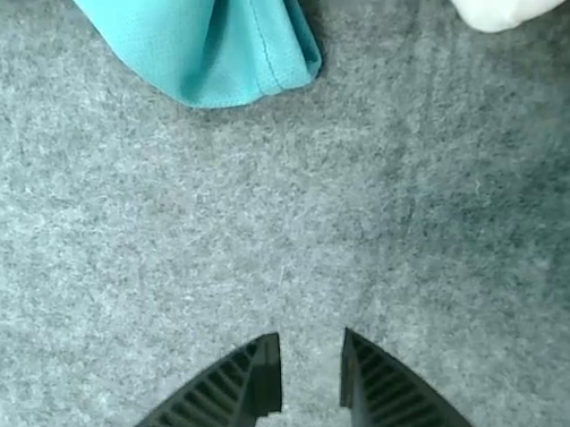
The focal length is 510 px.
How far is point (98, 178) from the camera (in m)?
0.187
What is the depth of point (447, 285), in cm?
16.6
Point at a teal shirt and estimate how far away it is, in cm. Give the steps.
Position in the image: (209, 47)
Edge pixels: (111, 49), (318, 49)
Size in the image = 318 - 111 = 207 px
Physical size ≈ 6.1 cm
Distance from the camera = focal length × physical size / size in the image = 510 × 6.1 / 207 = 15.0 cm
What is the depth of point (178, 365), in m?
0.193
